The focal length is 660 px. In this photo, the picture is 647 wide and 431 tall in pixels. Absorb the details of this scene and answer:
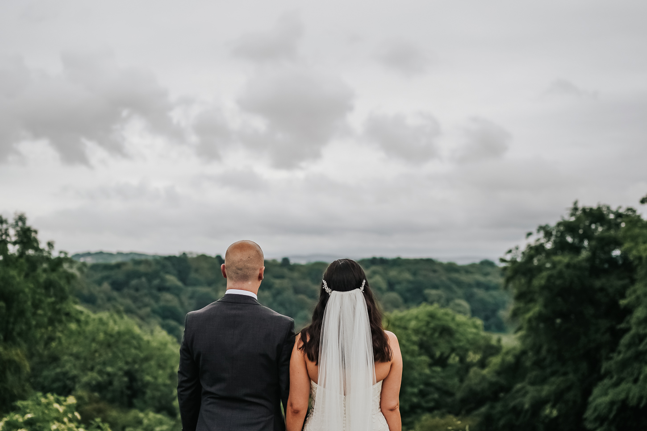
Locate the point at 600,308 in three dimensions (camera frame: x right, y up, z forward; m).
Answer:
(10.63, -3.55, 25.88)

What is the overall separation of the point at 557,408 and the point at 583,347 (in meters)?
2.50

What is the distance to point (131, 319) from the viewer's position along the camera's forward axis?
58.9m

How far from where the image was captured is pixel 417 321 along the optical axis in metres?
41.9

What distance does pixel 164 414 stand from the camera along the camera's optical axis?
4028cm

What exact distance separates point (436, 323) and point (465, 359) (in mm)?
2823

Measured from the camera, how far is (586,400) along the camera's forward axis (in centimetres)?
2526

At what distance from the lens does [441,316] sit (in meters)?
42.1

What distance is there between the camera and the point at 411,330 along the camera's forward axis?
1625 inches

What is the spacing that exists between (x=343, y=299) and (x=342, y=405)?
2.16 feet

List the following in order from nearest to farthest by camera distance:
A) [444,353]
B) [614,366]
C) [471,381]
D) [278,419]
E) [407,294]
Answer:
[278,419] → [614,366] → [471,381] → [444,353] → [407,294]

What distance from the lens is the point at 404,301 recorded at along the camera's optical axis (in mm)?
73501

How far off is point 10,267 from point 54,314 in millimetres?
3819

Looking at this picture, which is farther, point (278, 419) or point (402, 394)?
point (402, 394)

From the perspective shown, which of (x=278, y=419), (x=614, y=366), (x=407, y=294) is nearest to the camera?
(x=278, y=419)

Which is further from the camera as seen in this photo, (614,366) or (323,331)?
(614,366)

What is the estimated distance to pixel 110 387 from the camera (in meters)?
43.5

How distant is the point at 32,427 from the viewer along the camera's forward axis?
8124mm

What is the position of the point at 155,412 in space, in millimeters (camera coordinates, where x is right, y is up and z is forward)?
(-10450, -12249, 40788)

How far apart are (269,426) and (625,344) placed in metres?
21.3

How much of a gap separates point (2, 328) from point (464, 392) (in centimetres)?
2040

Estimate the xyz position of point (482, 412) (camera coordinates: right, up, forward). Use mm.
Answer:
(6926, -8629, 29366)

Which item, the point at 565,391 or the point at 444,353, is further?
the point at 444,353
